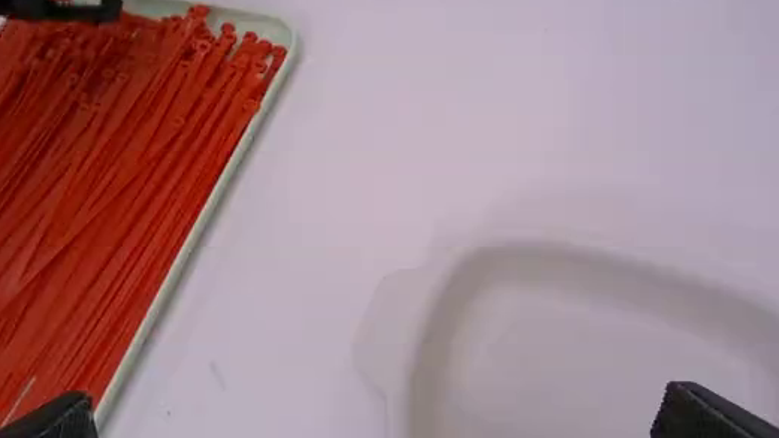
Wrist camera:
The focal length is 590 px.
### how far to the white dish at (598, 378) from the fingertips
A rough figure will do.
Approximately 24 cm.

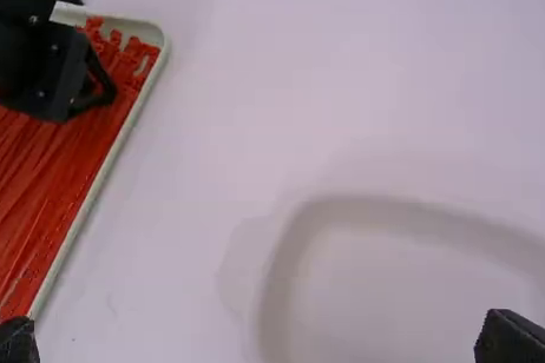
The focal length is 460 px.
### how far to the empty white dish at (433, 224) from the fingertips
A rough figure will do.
Approximately 24 cm.

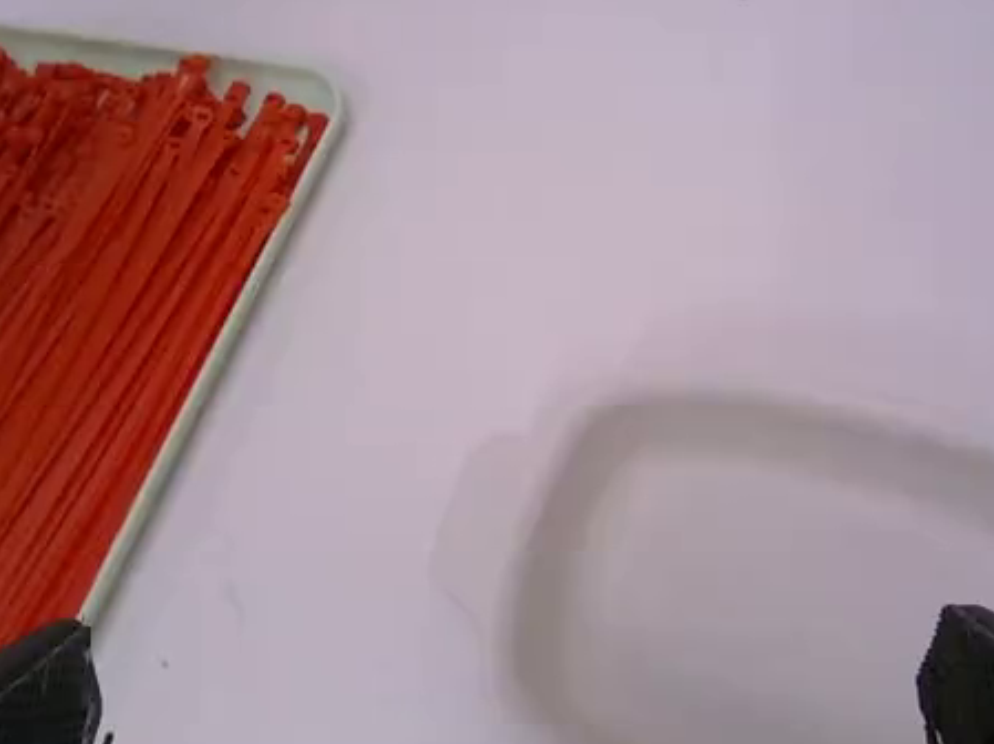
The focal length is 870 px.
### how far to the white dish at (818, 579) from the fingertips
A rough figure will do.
Approximately 24 cm.

